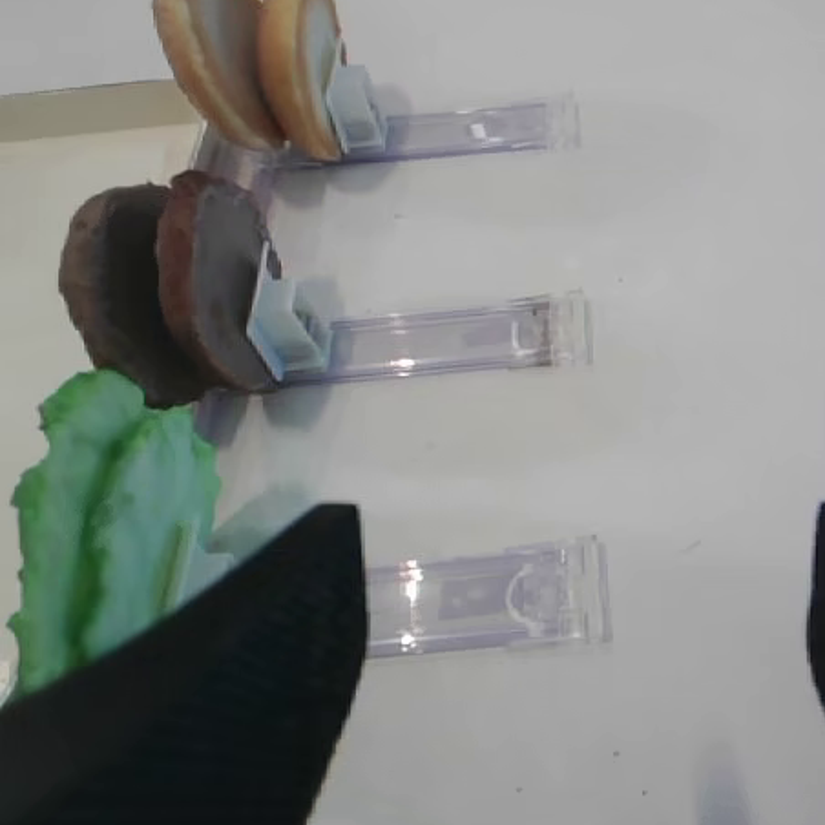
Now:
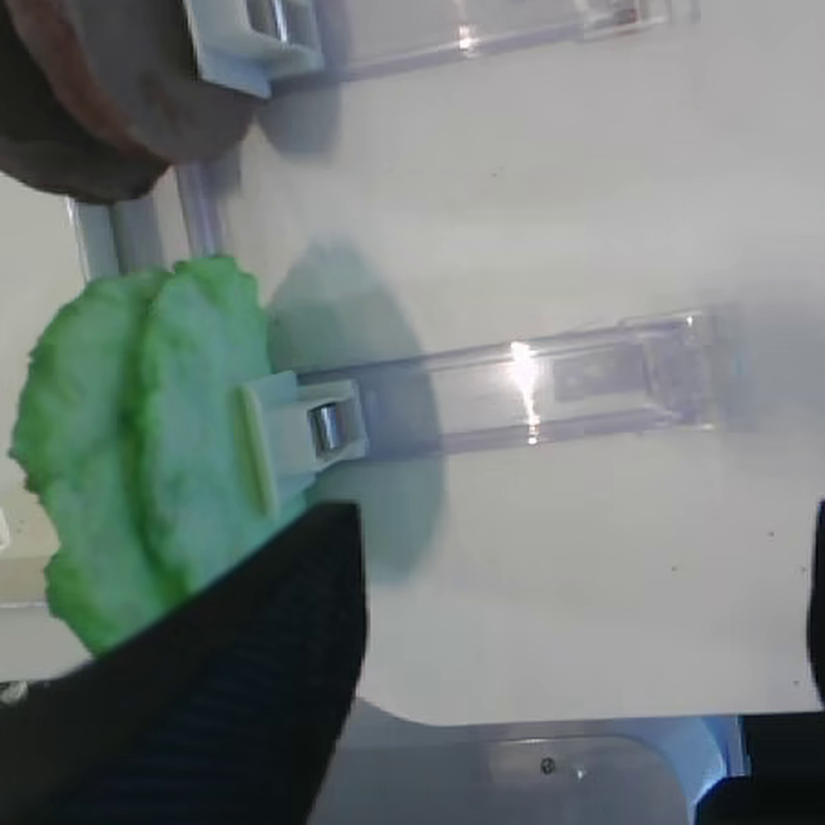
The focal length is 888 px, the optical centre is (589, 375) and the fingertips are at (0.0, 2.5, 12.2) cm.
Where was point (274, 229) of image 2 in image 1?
[245, 473]
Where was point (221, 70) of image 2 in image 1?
[258, 338]
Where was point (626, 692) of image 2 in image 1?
out of view
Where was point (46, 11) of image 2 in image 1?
[181, 238]
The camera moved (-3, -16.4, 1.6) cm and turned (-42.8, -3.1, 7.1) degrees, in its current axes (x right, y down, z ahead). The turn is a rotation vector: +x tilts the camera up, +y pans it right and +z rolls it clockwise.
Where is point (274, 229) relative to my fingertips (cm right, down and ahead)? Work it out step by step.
In image 1: (245, 473)
Lens distortion: small
With the camera's turn undone = (245, 473) rotated by (42.8, 3.1, -7.1) degrees = (205, -219)
Shift in y = -219 - 229 = -448 px
Pixels from centre = -219 - 375 = -594 px
Depth = (focal length * move down - pixels from centre * move ahead) / shift = (888 * (-16.4) - (-594) * 1.6) / (-448) = (-14563.2 - (-950.4)) / (-448) = -13612.8 / (-448) = 30.4 cm
Right of the camera = (x - centre x) * depth / focal length = (274 - 589) * 30.4 / 888 = -10.8 cm
Down from the camera = (y - centre y) * depth / focal length = (229 - 375) * 30.4 / 888 = -5.0 cm
From the fingertips = (right, down, depth) - fingertips = (-10.8, -5.0, 30.4) - (0.0, 2.5, 12.2) = (-10.8, -7.5, 18.2) cm
Between the fingers? no
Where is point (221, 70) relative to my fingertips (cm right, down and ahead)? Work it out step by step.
In image 1: (258, 338)
Lens distortion: small
With the camera's turn undone = (258, 338) rotated by (42.8, 3.1, -7.1) degrees = (145, -437)
Shift in y = -437 - 70 = -507 px
Pixels from centre = -437 - 375 = -812 px
Depth = (focal length * move down - pixels from centre * move ahead) / shift = (888 * (-16.4) - (-812) * 1.6) / (-507) = (-14563.2 - (-1299.2)) / (-507) = -13264 / (-507) = 26.2 cm
Right of the camera: about -10.7 cm
Down from the camera: about -8.9 cm
From the fingertips = (right, down, depth) - fingertips = (-10.7, -8.9, 26.2) - (0.0, 2.5, 12.2) = (-10.7, -11.4, 14.0) cm
Between the fingers? no
